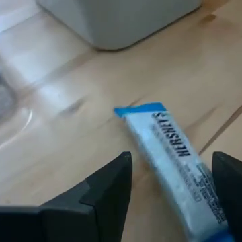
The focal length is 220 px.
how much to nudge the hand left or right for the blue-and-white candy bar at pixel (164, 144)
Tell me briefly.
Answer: From here, 0.4 cm to the left.
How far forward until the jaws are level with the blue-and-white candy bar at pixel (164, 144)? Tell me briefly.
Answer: The blue-and-white candy bar at pixel (164, 144) is 0.6 cm ahead.
